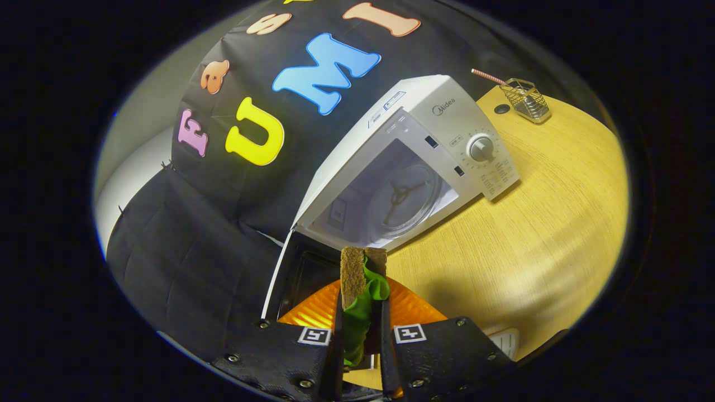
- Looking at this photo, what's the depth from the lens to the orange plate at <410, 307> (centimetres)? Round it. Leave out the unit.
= 9
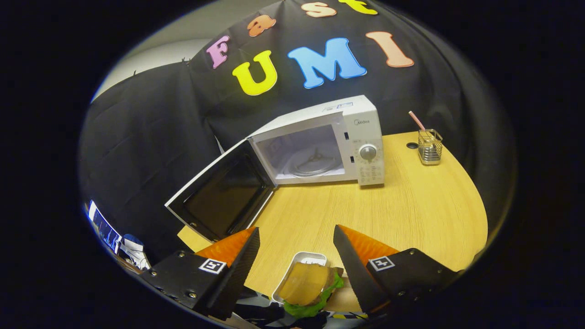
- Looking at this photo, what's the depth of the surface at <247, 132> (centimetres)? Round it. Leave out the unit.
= 98
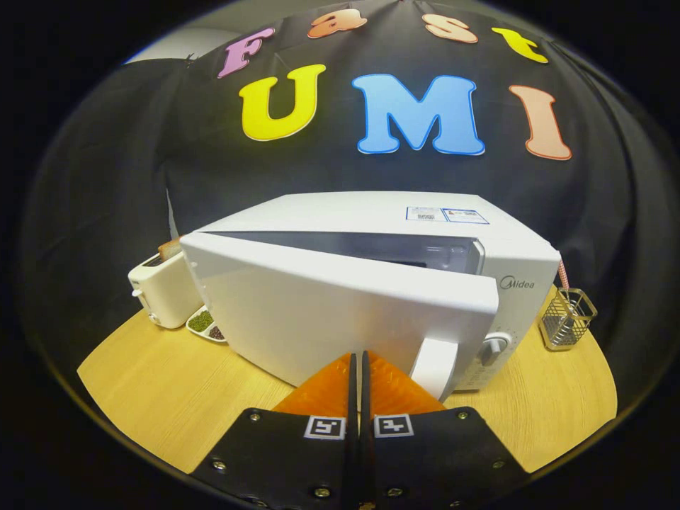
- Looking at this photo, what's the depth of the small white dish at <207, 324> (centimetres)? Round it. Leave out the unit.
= 43
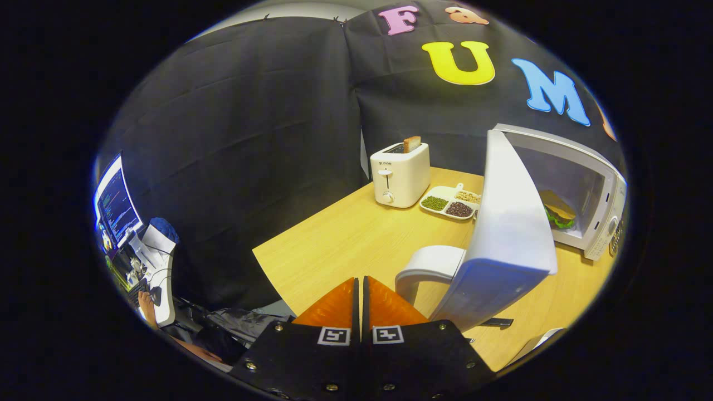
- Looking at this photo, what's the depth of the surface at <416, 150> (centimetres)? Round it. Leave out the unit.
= 47
